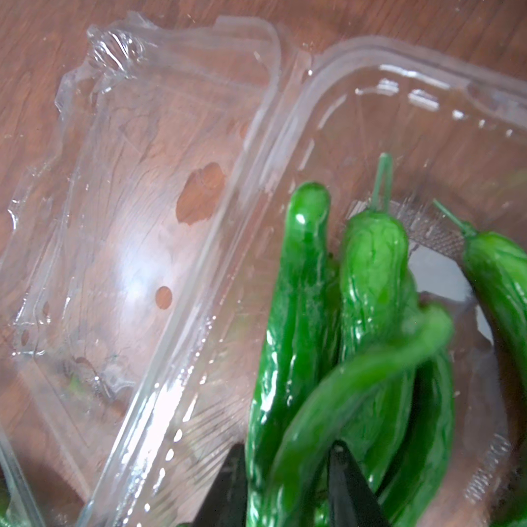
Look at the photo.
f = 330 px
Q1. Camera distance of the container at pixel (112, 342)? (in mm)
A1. Approximately 151 millimetres.

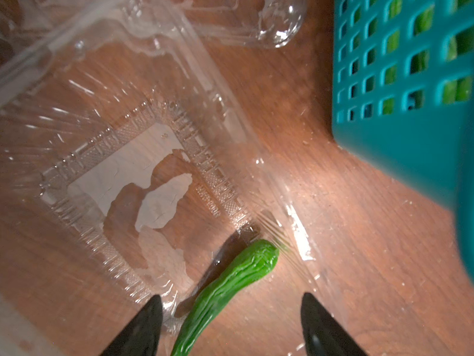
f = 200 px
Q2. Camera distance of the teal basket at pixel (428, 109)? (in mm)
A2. Approximately 64 millimetres.

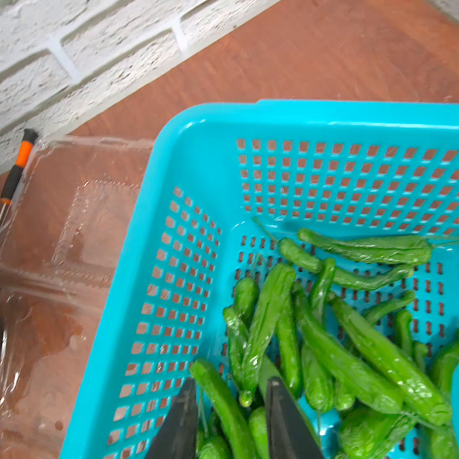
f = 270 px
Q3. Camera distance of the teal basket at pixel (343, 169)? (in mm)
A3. Approximately 179 millimetres.

